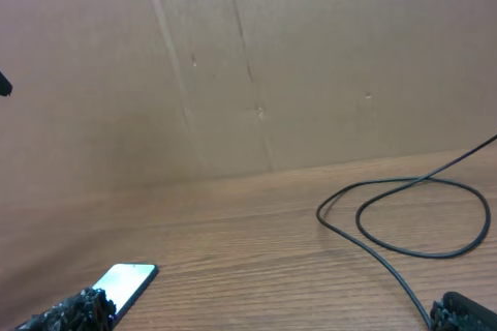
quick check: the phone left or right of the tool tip Left.
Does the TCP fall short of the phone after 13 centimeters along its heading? Yes.
